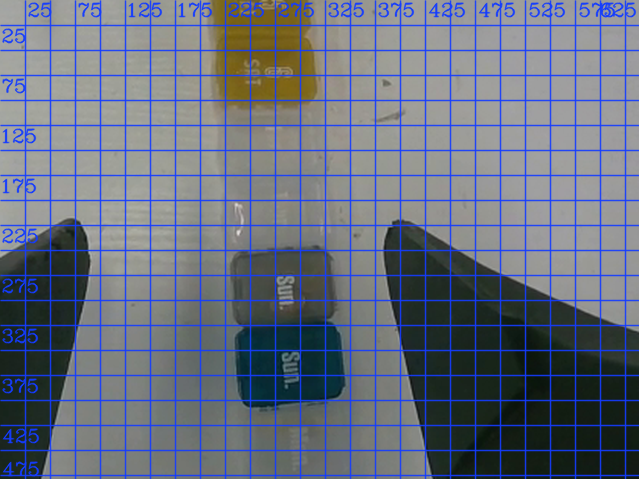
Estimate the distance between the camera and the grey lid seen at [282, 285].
Approximately 22.6 cm

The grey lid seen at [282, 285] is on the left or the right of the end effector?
Right

